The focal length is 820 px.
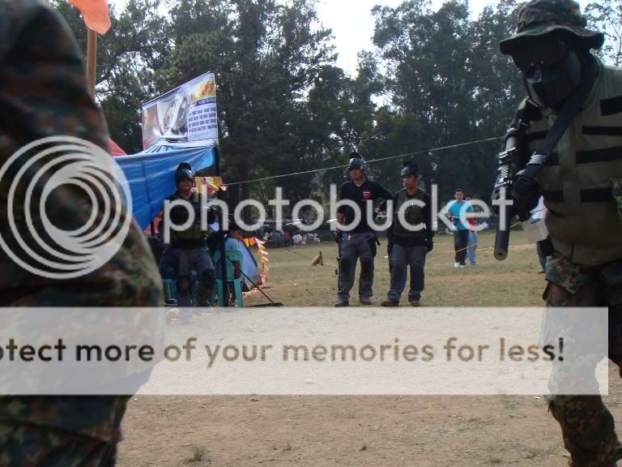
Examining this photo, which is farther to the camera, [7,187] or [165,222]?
[165,222]

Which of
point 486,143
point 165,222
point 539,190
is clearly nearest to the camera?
point 539,190

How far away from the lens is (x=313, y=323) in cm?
919

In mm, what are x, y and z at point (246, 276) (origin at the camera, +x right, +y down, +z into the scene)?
(-888, 587, 11288)

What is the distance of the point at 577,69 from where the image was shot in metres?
3.56

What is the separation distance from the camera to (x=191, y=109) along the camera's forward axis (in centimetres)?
1117

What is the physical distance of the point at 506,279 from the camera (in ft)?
45.5

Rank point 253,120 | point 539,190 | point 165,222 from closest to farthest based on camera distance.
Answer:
point 539,190 → point 165,222 → point 253,120

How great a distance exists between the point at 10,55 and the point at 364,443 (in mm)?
3276

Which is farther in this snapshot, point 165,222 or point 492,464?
point 165,222

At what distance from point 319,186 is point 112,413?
166 feet

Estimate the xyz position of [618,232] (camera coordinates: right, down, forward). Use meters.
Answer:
(1.31, -0.01, 3.46)

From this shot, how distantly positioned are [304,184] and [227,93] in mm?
7247

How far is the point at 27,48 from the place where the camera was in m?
1.66

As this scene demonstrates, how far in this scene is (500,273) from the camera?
1518cm

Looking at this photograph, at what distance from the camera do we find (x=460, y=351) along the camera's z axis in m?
7.11

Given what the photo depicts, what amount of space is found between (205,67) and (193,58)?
859mm

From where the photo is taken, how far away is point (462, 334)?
7994 mm

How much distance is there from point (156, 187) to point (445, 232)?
34.9 meters

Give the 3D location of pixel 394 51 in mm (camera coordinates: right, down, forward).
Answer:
(6968, -15259, 68466)

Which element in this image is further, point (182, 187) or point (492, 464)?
point (182, 187)

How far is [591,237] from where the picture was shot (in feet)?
11.5

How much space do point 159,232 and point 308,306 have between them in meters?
2.32
